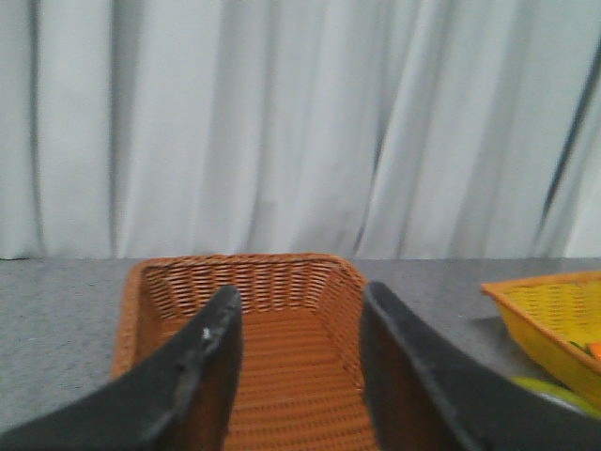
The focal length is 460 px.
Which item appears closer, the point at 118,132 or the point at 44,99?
the point at 44,99

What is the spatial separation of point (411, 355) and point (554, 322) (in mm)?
568

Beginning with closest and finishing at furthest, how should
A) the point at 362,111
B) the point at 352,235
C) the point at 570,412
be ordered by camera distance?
the point at 570,412 < the point at 362,111 < the point at 352,235

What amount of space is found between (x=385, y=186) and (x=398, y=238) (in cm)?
10.4

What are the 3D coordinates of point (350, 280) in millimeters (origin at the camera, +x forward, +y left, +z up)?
(509, -55, -81)

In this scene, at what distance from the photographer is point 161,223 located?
619mm

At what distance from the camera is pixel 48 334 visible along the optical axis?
0.462 metres

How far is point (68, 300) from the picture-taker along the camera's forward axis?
52.0 centimetres

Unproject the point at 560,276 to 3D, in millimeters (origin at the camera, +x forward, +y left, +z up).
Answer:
(574, -318, -86)

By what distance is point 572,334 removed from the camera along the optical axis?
0.571 meters

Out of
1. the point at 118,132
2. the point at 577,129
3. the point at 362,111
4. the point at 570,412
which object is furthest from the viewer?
the point at 577,129

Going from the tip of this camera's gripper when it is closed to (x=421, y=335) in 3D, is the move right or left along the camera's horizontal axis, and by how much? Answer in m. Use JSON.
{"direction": "right", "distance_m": 0.023}

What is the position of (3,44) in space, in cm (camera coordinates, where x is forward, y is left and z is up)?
(49.4, 31.5, 17.1)

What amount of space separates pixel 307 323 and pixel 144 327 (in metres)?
0.180

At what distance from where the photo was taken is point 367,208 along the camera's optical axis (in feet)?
2.250

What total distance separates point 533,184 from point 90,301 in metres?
0.683

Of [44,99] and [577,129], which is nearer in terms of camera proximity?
[44,99]

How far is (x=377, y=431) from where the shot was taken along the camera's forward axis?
11.0 centimetres

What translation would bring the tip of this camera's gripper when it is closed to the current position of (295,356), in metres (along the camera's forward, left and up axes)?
(0.342, 0.005, -0.115)

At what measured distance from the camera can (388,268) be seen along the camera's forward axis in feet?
2.322

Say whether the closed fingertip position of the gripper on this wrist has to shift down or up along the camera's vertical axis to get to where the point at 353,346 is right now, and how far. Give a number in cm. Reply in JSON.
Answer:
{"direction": "down", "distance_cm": 10.3}

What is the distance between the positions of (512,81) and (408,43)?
18.4 centimetres

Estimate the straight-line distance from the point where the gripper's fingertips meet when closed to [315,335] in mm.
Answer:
391

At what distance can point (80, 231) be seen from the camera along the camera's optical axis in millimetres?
593

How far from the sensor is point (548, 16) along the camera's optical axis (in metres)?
0.678

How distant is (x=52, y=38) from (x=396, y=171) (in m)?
0.461
